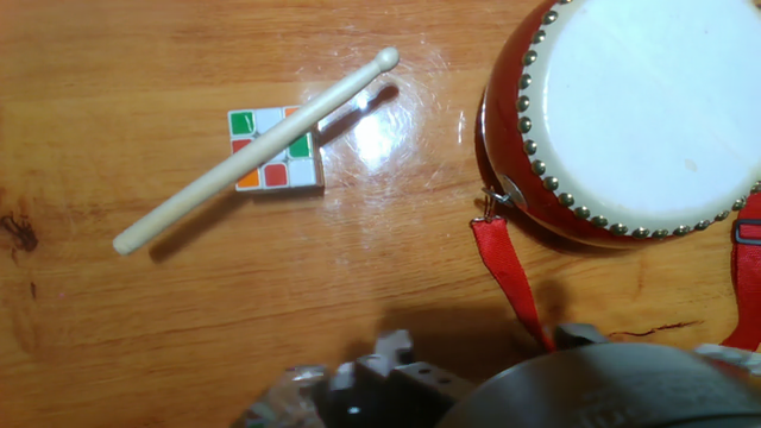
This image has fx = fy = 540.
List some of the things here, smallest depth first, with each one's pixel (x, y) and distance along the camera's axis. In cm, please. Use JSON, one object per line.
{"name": "red drum", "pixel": [608, 123], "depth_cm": 31.2}
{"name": "wooden drumstick", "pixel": [280, 137], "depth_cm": 35.8}
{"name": "rubik's cube", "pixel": [300, 165], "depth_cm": 36.9}

